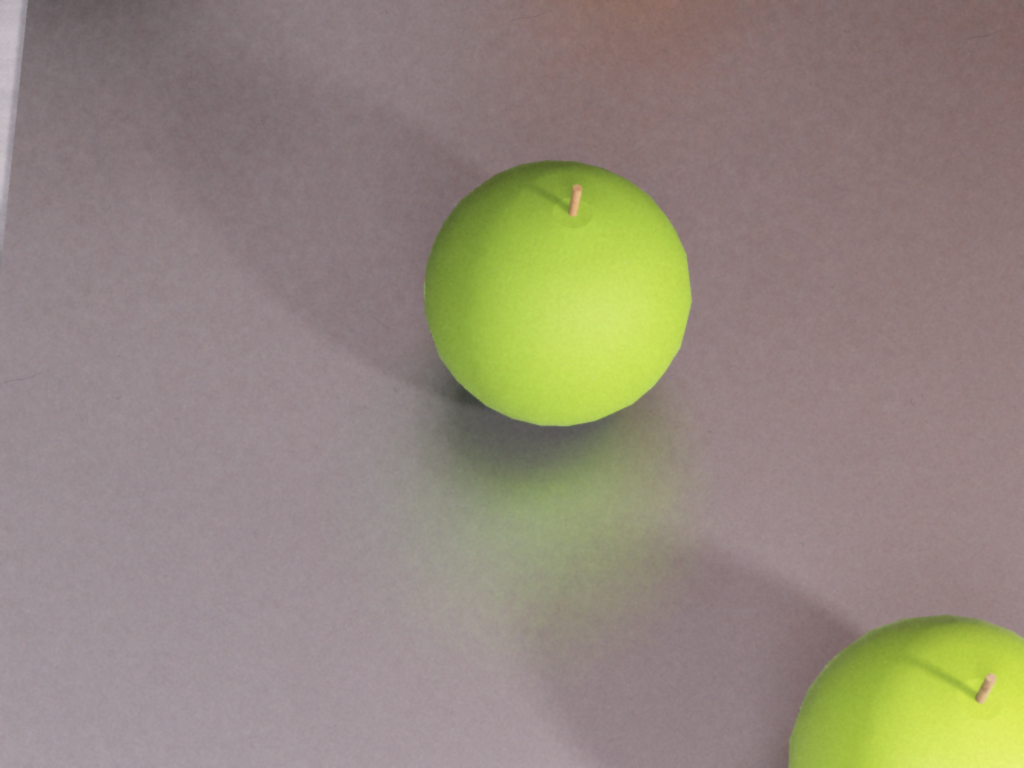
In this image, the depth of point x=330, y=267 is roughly 0.724 m.
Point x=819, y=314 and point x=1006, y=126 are 0.108 m apart.
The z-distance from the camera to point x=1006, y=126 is 0.789 m.
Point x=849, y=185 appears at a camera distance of 0.766 m.
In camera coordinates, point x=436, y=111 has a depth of 0.766 m.
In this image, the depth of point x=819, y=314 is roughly 0.733 m.
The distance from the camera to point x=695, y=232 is 0.747 m.
